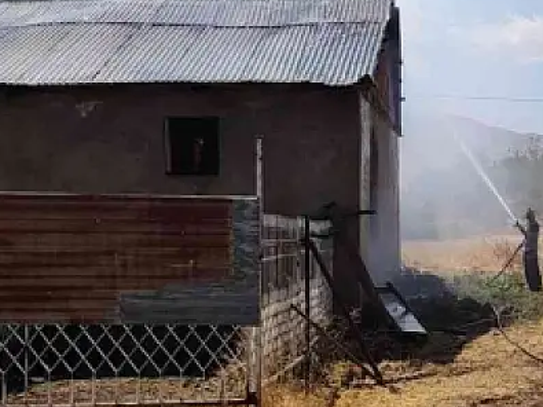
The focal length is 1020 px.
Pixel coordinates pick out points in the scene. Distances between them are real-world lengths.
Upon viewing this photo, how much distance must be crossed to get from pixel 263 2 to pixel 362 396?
1117cm

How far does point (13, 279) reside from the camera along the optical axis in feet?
25.7

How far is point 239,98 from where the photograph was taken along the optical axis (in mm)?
15117

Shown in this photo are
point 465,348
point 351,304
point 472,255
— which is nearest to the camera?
point 465,348

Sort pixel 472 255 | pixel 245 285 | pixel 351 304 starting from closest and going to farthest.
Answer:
1. pixel 245 285
2. pixel 351 304
3. pixel 472 255

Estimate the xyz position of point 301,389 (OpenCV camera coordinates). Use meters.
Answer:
(0.27, 1.69, 9.30)

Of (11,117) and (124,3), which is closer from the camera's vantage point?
(11,117)

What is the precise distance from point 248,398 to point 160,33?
10610 mm

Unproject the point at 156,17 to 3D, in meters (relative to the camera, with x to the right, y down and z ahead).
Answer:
(-1.92, -3.20, 18.44)

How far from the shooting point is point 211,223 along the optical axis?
7911 millimetres

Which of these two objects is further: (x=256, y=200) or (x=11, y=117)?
(x=11, y=117)

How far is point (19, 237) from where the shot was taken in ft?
25.8

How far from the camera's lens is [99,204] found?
7.91m

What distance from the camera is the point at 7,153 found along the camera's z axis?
15.9 meters

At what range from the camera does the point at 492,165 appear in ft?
221

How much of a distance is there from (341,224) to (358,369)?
3.32 metres

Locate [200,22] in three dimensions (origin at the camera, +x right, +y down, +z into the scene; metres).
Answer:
(-1.15, -3.04, 17.89)

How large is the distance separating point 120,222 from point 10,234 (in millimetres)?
768

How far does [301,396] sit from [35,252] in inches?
99.4

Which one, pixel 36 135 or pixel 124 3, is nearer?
pixel 36 135

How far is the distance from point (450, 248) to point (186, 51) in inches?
889

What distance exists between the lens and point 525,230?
1843 cm

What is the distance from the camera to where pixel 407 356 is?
11.6 metres
